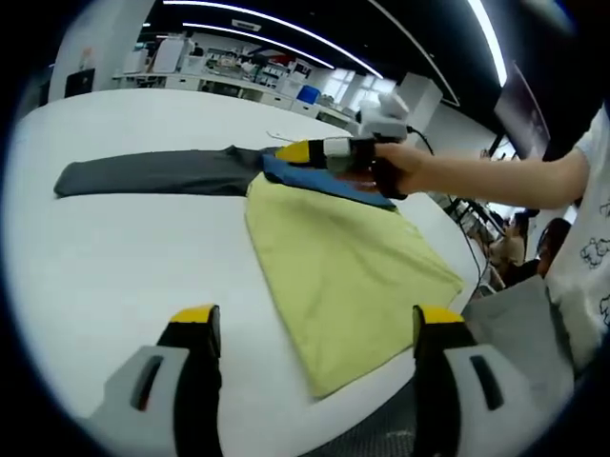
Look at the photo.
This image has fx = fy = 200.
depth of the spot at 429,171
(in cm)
The camera is 24.4 centimetres from the spot at 429,171.

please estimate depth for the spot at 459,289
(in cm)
Maybe 31.4 centimetres.

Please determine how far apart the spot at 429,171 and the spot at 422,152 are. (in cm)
Looks like 3.0 centimetres.

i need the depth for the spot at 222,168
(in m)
About 0.284 metres from the camera.

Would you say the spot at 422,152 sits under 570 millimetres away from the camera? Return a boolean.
true

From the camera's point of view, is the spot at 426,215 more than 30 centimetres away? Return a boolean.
true

